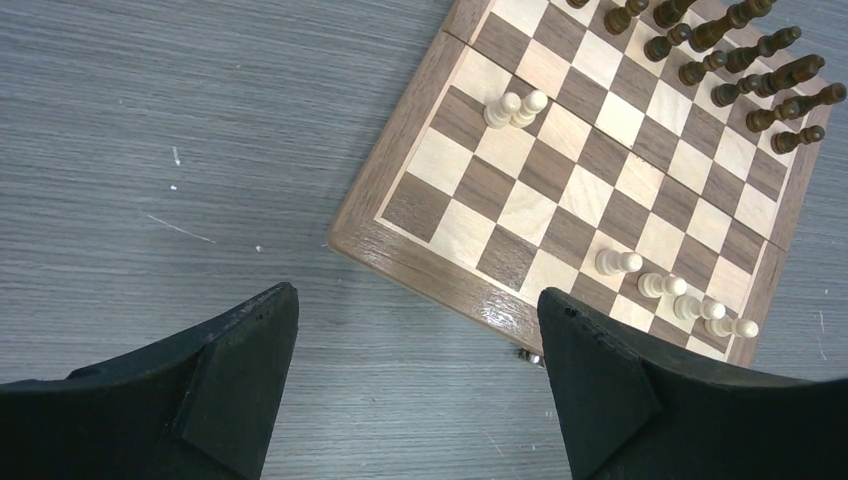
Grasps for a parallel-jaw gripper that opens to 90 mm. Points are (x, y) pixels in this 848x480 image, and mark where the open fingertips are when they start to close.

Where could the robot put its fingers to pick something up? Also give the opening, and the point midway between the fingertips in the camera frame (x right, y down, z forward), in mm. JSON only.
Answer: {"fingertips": [[591, 277], [627, 247]], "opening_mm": 32, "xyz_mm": [114, 12, 263]}

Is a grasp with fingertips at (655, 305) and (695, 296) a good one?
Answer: No

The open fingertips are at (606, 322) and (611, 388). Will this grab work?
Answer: No

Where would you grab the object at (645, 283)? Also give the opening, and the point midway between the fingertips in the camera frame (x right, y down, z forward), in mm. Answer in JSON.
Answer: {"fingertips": [[634, 319], [671, 250]], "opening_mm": 53, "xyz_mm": [144, 26, 270]}

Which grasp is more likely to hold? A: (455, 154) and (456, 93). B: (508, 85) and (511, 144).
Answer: B

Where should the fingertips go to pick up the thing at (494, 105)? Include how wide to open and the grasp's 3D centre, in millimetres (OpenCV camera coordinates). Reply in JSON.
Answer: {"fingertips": [[507, 87], [510, 143]], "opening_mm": 34, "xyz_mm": [50, -75, 255]}

